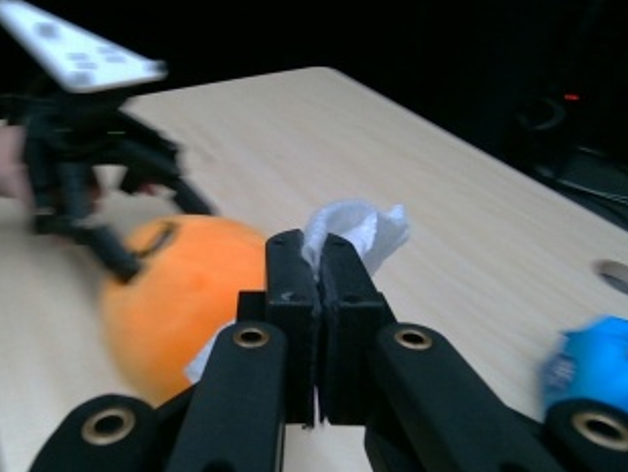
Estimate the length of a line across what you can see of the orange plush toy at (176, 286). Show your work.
True size ≈ 10.6 cm
Opposite edges: (118, 364), (228, 218)
Size in pixels = sqrt((228 - 118)^2 + (364 - 218)^2) = 183 px
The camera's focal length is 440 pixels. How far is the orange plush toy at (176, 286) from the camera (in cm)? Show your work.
Depth = focal length * true size / size in pixels = 440 * 10.6 / 183 = 25.5 cm
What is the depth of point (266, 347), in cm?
6.6
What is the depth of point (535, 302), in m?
0.38
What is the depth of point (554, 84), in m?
1.69
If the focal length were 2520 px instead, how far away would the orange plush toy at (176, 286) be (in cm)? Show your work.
Depth = focal length * true size / size in pixels = 2520 * 10.6 / 183 = 146.0 cm
